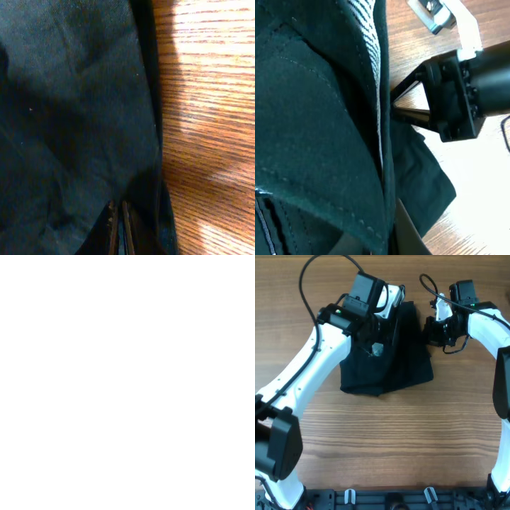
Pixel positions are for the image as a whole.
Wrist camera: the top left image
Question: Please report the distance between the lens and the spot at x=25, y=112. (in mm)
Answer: about 123 millimeters

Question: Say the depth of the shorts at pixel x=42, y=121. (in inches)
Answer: about 4.7 inches

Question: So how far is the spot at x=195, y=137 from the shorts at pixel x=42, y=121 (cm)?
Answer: about 7.7 centimeters

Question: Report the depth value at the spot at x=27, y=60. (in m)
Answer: about 0.113 meters

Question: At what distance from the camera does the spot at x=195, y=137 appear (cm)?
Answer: about 8.7 centimeters

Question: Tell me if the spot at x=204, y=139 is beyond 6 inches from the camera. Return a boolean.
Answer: false

